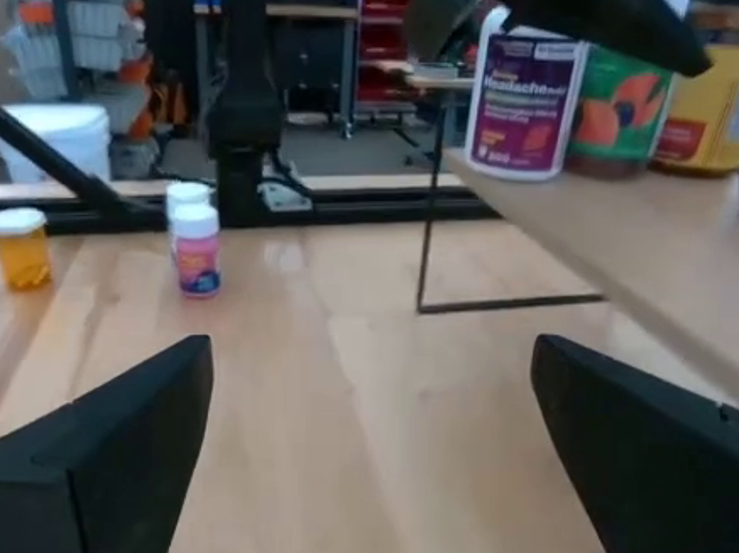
Is the bottle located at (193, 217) under 0.6 in wide?
=> No.
Relative to the purple label, is the bottle farther from or closer to the camera?
=> Farther.
In the camera view, which way is the bottle from the purple label: left or right?
=> Left.
Toward the purple label, does the bottle need to move up or down in the image?
=> Up.
